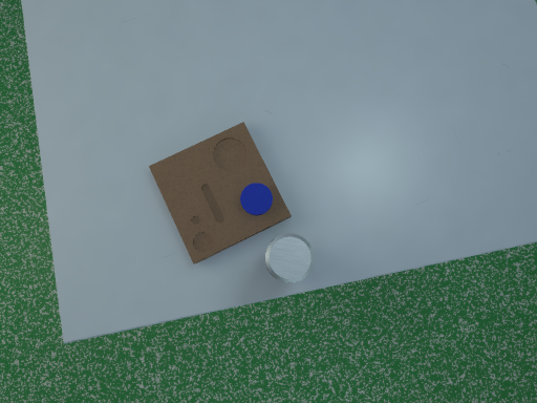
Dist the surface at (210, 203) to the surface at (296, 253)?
18.0cm
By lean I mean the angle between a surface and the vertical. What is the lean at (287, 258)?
90 degrees
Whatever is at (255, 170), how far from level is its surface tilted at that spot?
0 degrees
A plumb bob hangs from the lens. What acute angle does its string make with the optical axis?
9 degrees
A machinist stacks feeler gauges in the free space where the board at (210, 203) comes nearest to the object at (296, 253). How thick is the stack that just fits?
2.4cm
